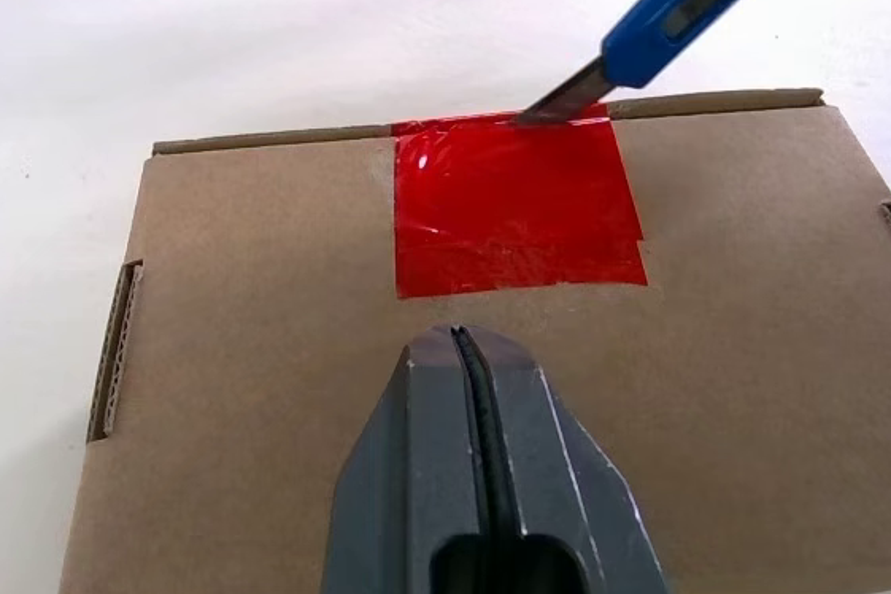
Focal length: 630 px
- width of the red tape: 48 millimeters.
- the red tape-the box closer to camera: The box.
